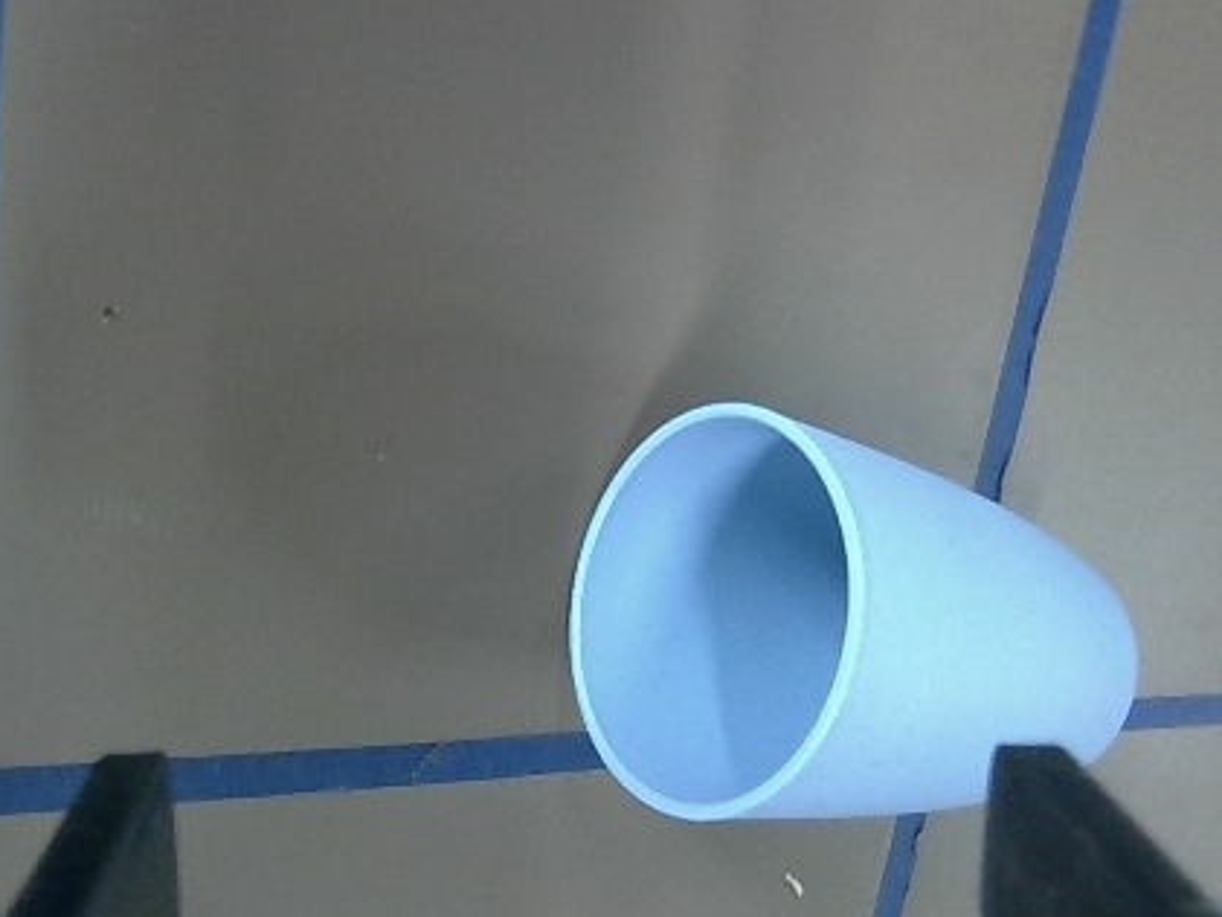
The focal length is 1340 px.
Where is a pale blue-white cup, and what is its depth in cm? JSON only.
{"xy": [814, 628], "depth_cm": 29.6}
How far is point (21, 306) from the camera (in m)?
0.22
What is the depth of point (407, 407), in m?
0.26
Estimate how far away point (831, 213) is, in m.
0.29
